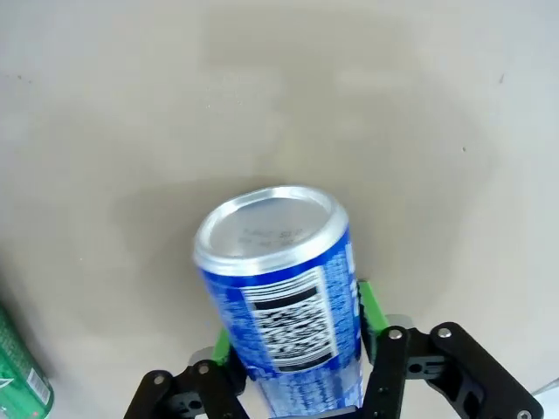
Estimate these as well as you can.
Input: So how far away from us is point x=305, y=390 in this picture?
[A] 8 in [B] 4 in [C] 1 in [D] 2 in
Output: [B]
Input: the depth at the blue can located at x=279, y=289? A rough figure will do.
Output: 3 in.
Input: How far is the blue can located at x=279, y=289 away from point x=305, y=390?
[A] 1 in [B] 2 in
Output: [B]
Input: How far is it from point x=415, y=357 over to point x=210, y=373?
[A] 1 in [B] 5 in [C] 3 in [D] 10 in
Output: [C]
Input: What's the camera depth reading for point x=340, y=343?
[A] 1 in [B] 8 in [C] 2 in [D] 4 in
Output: [D]
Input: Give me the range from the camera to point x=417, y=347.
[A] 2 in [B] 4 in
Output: [B]
